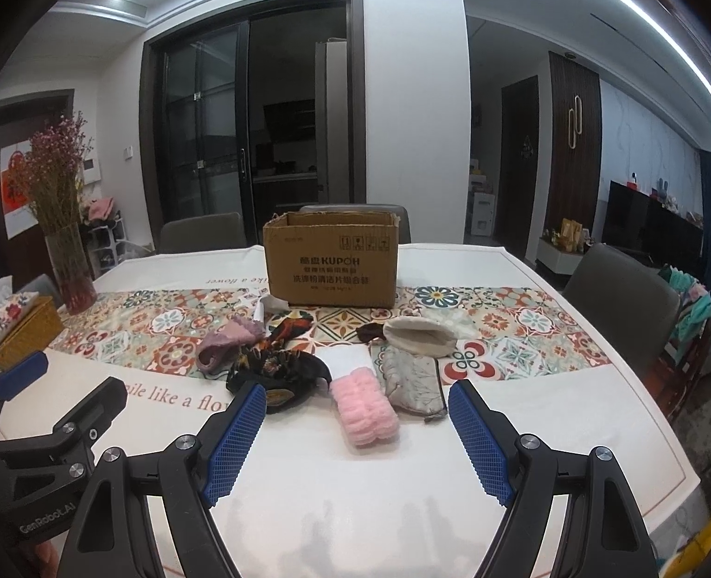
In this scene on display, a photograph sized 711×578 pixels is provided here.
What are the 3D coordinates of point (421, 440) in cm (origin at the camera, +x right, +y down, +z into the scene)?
(7.2, 16.3, 27.4)

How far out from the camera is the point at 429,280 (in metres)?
0.635

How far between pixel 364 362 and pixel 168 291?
0.554 metres

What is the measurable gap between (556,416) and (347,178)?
165.9 centimetres

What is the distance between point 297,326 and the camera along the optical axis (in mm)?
460

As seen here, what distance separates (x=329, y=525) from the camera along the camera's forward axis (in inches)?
7.48

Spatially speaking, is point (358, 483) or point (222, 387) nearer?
point (358, 483)

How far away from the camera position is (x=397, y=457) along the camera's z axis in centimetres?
25.6

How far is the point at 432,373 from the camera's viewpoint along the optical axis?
0.355 m

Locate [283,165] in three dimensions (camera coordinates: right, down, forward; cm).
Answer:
(-99.1, -171.4, 363.0)

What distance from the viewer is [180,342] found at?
43.3cm

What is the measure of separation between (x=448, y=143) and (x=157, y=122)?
197.7cm

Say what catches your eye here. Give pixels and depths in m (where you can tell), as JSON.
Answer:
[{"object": "small dark scrunchie", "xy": [369, 332], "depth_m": 0.428}, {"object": "pink fluffy band", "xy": [364, 411]}]

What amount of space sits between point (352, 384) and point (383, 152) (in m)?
1.463

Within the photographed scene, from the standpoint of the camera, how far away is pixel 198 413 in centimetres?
30.0

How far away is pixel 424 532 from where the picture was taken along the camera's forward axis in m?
0.179

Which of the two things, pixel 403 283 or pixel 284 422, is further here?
pixel 403 283
